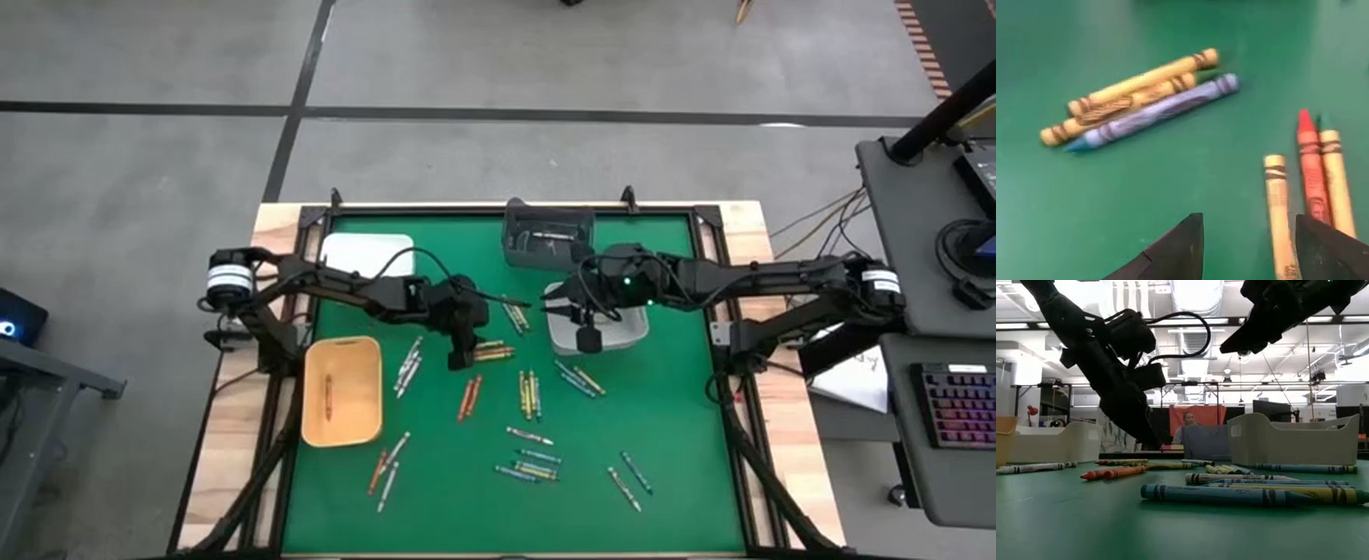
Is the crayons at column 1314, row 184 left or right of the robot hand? right
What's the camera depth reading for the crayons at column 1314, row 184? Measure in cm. 13.7
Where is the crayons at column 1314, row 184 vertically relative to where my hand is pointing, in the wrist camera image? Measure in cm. up 0.4
